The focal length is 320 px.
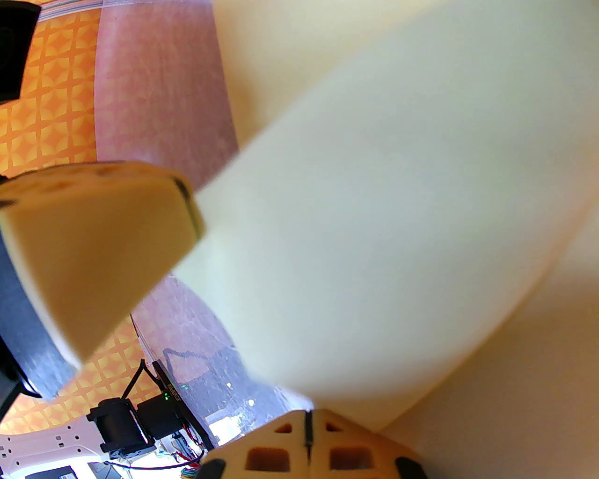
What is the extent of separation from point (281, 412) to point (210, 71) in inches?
4.92

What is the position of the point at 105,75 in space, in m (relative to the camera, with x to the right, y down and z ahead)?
(-0.247, -0.225, 0.270)

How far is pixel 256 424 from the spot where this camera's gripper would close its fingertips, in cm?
7.2

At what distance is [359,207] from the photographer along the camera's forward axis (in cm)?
5.6

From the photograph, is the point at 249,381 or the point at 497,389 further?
the point at 249,381

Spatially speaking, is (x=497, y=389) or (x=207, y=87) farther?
(x=207, y=87)

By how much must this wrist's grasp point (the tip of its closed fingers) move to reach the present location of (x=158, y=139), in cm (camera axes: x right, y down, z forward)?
(-7.5, -10.7, 4.4)

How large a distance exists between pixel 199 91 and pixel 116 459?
445 millimetres

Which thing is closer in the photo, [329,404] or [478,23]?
[478,23]

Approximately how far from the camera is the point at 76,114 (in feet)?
1.43

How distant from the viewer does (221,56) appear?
2.95 inches

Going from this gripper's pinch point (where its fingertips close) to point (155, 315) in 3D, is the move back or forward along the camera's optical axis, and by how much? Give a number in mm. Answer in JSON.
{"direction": "forward", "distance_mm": 193}

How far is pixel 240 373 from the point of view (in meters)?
0.13

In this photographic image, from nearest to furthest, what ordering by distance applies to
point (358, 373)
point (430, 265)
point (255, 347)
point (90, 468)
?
point (430, 265) < point (358, 373) < point (255, 347) < point (90, 468)

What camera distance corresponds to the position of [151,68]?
125 millimetres

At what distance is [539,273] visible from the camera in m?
0.03

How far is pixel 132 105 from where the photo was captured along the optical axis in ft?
0.55

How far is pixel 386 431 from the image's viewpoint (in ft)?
0.23

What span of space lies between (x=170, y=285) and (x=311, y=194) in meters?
0.15

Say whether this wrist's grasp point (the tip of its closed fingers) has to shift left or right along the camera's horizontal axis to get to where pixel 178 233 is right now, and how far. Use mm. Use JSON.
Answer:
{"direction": "left", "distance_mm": 27}

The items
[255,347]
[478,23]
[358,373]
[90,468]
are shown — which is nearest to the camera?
[478,23]

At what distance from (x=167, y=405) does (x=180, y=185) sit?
0.42 metres

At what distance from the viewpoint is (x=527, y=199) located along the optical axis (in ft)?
0.11

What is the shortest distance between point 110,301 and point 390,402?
0.06m

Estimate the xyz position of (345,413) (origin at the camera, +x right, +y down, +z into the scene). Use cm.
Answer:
(1.1, 4.3, 7.9)

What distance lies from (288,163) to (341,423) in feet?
0.23

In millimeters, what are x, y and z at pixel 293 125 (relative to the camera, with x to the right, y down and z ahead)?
(-2, -27, 61)
